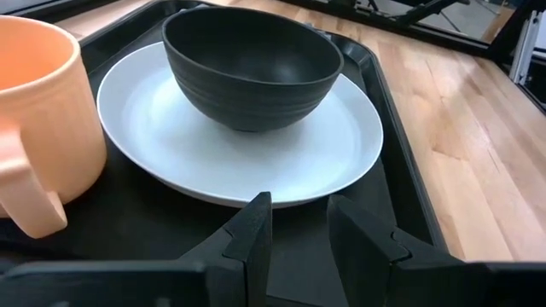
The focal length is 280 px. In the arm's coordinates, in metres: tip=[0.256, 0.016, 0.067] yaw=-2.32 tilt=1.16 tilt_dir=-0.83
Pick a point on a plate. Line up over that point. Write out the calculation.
Plate: at (342, 145)
Going straight down, the gripper lands at: (267, 284)
Offset right in the image ≈ 0.063 m
Offset up in the image ≈ 0.123 m
Image right, in the arm's axes = (cos(yaw), sin(yaw)) = (cos(-2.32), sin(-2.32)) = (-0.681, -0.732)
Image up, in the arm's axes = (-sin(yaw), cos(yaw)) = (0.732, -0.681)
Move = offset right × image right + offset up × image up = 0.063 × (-0.681, -0.732) + 0.123 × (0.732, -0.681) = (0.047, -0.130) m
New position = tip + move = (0.256, 0.016) + (0.047, -0.130) = (0.303, -0.114) m
Length of the move = √(0.047² + (-0.130)²) = 0.138 m
Lined up before the move (within 0.02 m)? 0.138 ≥ 0.02, so no
